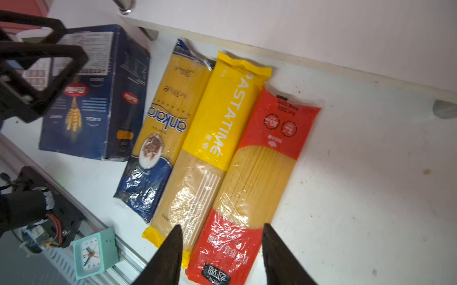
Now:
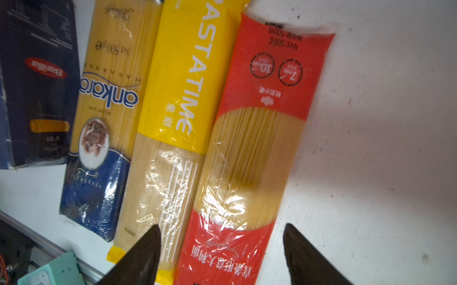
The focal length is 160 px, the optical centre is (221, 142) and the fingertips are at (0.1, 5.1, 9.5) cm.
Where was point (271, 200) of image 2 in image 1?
[268, 211]
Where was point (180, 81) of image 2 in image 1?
[217, 121]
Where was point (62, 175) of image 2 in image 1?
[122, 169]
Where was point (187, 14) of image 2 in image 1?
[228, 81]
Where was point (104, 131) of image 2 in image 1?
[159, 144]
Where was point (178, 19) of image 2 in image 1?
[222, 84]
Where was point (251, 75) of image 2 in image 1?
[263, 126]
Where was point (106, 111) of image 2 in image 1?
[163, 131]
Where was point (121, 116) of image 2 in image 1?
[172, 136]
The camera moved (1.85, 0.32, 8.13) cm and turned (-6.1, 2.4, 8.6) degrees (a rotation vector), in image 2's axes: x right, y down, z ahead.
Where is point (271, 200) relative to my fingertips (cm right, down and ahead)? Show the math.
Same point in image 1: (268, 211)
Lens distortion: small, but non-square pixels can throw off triangulation
Depth ≈ 15.6 cm
Right of the camera ≈ 4.8 cm
Down from the camera ≈ 5.3 cm
From the fingertips = (right, down, depth) − fingertips = (4.8, 5.3, 15.6) − (0.1, 5.1, 9.5) = (4.7, 0.2, 6.1) cm
Is that point where the fingertips would close? no
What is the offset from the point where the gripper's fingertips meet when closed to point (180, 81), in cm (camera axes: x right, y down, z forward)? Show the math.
Same point in image 1: (217, 121)
Lens distortion: small
Without the rotation = (217, 121) rotated by (6.1, -2.4, -8.6) degrees = (206, 105)
Shift in x = 206 − 180 = 26 px
Pixels from centre = 206 − 221 = -15 px
Depth = (focal length × move right − pixels from centre × move ahead) ÷ shift = (160 × 1.85 − (-15) × 8.13) ÷ 26 = (296 − (-121.95)) ÷ 26 = 417.95 ÷ 26 = 16.1 cm
Right of the camera ≈ -4.2 cm
Down from the camera ≈ -5.7 cm
From the fingertips = (right, down, depth) − fingertips = (-4.2, -5.7, 16.1) − (0.1, 5.1, 9.5) = (-4.3, -10.8, 6.6) cm
Is that point where the fingertips would close? no
